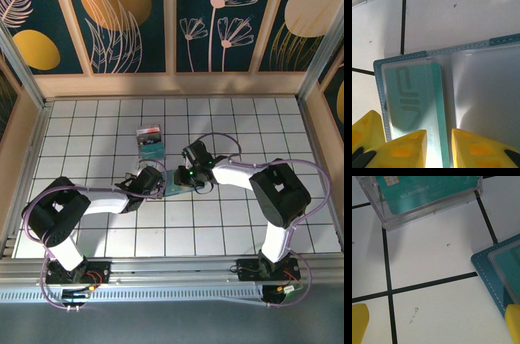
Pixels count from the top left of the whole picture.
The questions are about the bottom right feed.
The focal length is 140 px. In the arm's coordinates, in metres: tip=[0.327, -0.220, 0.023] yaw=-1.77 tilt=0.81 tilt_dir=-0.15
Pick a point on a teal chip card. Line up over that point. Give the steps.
Teal chip card: at (428, 190)
Spot straight below the gripper: (437, 311)
Offset right in the picture ~ -0.006 m
Offset up in the picture ~ 0.103 m
Picture right, in the arm's axes = (cos(yaw), sin(yaw)) = (cos(-1.77), sin(-1.77)) = (-0.198, -0.980)
Picture up, in the arm's axes = (-sin(yaw), cos(yaw)) = (0.980, -0.198)
Move = offset right * picture right + offset up * picture up = -0.006 * (-0.198, -0.980) + 0.103 * (0.980, -0.198) = (0.102, -0.015) m
New position = tip + move = (0.327, -0.220) + (0.102, -0.015) = (0.429, -0.235) m
Distance to move = sqrt(0.102**2 + (-0.015)**2) = 0.103 m
Lined up to begin with (within 0.02 m)? 0.103 >= 0.02, so no
